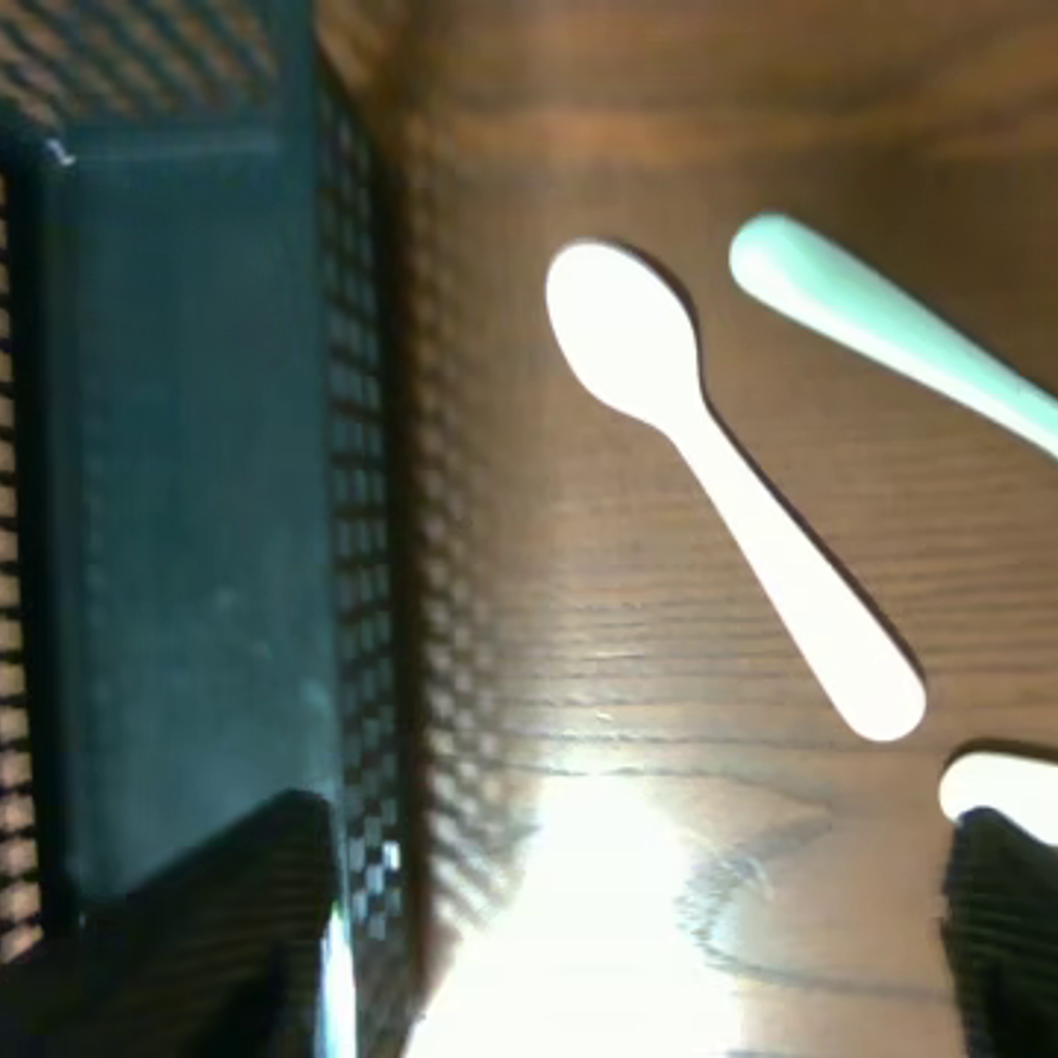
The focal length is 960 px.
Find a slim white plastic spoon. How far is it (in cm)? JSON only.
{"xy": [621, 318], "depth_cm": 26.4}
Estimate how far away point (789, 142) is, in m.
0.261
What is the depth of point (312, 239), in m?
0.193
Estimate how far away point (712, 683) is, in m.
0.268
